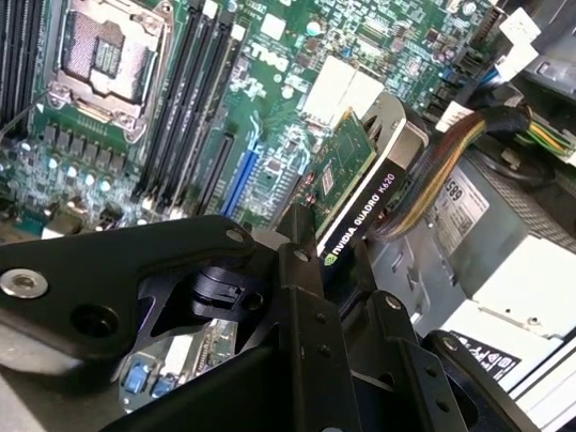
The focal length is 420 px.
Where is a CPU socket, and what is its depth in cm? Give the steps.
Location: (112, 42)
Edges: (56, 53), (162, 74)
Apparent span = √((162 - 56)² + (74 - 53)²) = 108 px
Physical span ≈ 7.3 cm
Distance from the camera = focal length × physical span / apparent span = 420 × 7.3 / 108 = 28.4 cm
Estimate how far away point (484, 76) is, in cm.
24.8
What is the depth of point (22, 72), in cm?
29.3
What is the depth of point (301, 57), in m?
0.288
